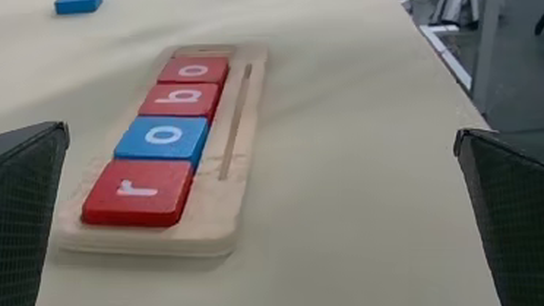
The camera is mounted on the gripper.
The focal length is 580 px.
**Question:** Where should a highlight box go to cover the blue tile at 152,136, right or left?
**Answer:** left

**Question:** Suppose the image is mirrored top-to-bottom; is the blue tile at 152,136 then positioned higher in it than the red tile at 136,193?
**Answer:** no

